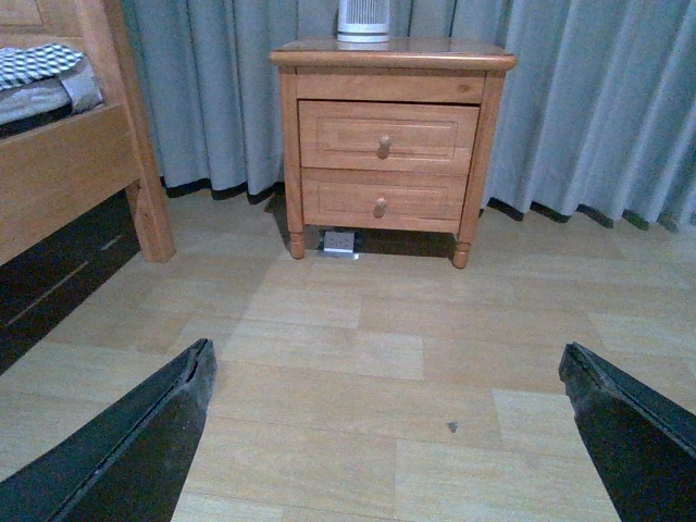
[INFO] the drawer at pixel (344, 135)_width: 13cm.
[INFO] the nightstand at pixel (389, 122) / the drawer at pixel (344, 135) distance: 10cm.
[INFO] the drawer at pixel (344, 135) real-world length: 36cm.
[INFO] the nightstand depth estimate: 88cm.
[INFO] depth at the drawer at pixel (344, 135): 89cm.
